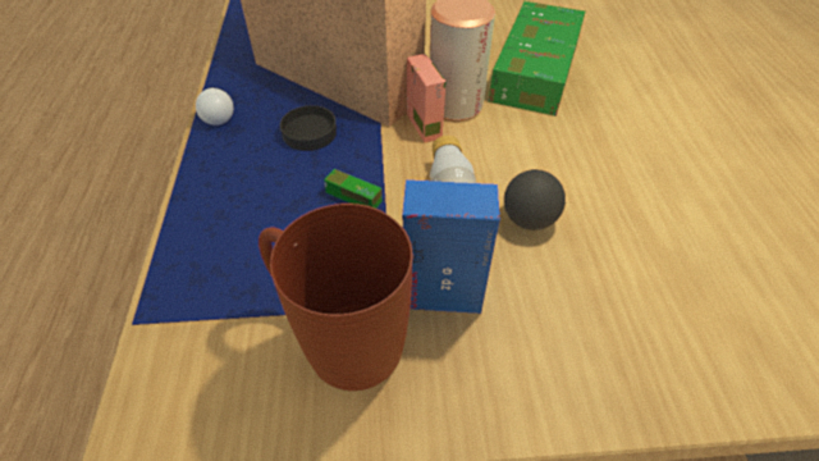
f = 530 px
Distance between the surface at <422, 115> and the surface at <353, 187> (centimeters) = 11.9
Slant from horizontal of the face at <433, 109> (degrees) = 90
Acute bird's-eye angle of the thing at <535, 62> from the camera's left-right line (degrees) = 70
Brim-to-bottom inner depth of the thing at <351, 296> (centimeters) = 11.5
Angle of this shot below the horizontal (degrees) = 49
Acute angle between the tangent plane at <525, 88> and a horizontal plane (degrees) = 90
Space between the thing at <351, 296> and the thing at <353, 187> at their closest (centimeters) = 10.4
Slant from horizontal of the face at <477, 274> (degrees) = 90
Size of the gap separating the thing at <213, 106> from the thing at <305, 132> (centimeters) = 5.9
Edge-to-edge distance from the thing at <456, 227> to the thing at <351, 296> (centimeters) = 0.7
